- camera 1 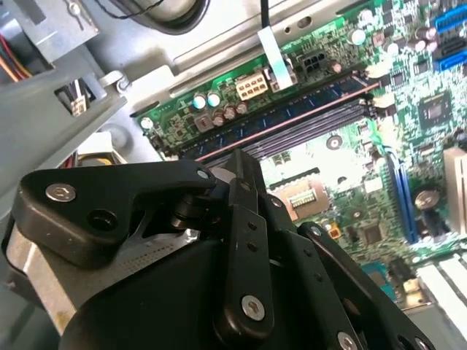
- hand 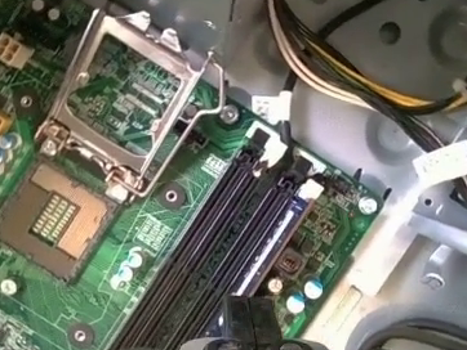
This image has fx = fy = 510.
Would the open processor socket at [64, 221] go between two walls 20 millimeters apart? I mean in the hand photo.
no
